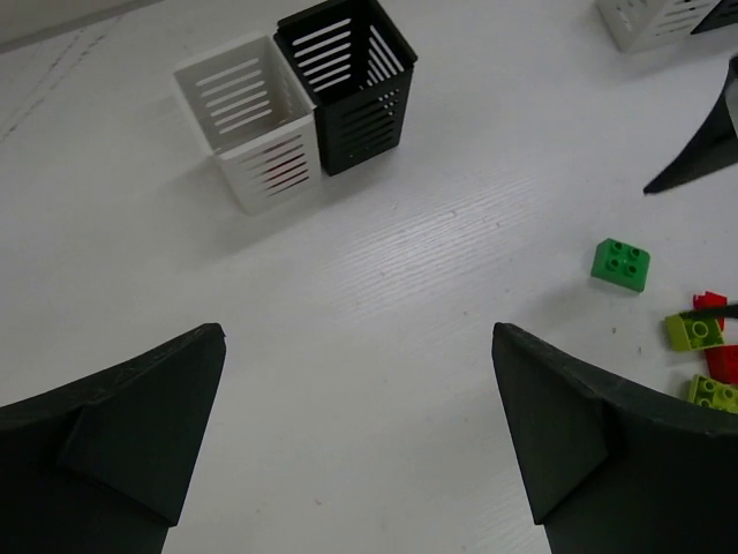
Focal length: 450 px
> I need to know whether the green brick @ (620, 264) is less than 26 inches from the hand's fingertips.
yes
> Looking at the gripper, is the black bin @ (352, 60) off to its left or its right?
left
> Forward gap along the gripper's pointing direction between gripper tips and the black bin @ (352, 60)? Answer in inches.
12.8 inches
